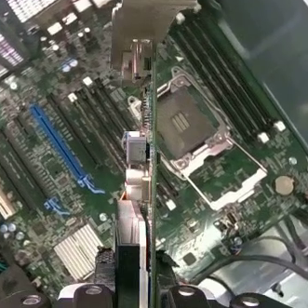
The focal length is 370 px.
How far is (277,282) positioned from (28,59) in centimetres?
31.2

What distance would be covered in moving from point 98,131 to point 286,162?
19.9cm

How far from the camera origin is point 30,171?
36.4 cm

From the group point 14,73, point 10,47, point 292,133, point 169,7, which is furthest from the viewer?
point 292,133

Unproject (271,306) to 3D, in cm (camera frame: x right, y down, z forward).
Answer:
(3.1, 4.0, 10.0)

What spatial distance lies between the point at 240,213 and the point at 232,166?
4.9 cm

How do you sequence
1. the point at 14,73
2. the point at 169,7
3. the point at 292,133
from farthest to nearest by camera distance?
the point at 292,133
the point at 14,73
the point at 169,7

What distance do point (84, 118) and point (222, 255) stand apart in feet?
0.657

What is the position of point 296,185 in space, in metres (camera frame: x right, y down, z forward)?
(0.145, 0.032, 0.393)

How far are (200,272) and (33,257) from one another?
173 mm

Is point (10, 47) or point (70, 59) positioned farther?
point (70, 59)

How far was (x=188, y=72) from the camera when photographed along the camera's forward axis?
0.388m

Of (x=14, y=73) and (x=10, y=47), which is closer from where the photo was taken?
(x=10, y=47)

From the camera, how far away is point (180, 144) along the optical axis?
383 mm

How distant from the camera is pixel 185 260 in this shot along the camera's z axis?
382 millimetres

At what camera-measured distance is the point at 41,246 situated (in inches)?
14.51

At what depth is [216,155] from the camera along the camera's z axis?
379mm

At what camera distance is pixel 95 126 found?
0.376 meters

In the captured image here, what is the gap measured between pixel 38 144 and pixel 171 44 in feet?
0.572

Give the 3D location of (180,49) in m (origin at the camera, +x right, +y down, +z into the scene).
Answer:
(0.027, -0.109, 0.387)

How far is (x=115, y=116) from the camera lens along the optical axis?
0.378 m

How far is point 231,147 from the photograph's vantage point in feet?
1.261
